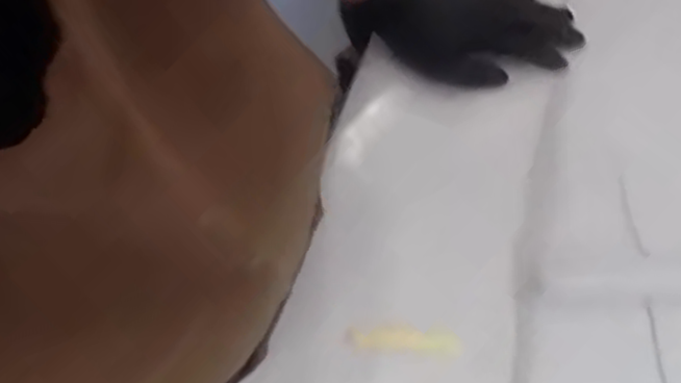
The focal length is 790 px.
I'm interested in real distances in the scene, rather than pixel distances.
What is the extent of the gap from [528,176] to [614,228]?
3.07 inches

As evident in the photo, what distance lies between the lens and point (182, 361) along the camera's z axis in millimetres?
414

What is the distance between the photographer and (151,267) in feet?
1.034

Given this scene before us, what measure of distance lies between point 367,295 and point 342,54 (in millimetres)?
234

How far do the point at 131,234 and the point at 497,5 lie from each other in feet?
1.641

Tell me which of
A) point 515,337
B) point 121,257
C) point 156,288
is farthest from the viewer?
point 515,337

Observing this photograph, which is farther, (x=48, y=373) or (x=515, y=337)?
(x=515, y=337)

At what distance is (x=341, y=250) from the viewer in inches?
23.49

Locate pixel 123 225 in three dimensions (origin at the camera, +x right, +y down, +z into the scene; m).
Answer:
(-0.077, 0.012, 0.277)

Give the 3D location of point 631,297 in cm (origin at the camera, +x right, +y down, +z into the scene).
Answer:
(21.7, 7.9, 59.2)

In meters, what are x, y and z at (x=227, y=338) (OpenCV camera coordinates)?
(-0.065, 0.084, 0.447)

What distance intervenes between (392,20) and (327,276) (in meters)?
0.243

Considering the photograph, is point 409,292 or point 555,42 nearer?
point 409,292

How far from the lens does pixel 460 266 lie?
1.971 feet

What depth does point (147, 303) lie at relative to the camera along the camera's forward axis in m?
0.335

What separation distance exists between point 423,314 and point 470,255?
0.059m

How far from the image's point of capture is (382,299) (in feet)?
1.941

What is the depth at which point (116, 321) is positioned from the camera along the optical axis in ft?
1.062

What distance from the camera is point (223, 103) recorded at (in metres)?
0.315

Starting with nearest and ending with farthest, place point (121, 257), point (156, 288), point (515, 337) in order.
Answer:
1. point (121, 257)
2. point (156, 288)
3. point (515, 337)

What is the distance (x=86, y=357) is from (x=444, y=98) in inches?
17.11

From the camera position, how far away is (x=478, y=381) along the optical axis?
1.890 feet

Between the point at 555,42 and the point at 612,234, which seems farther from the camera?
the point at 555,42
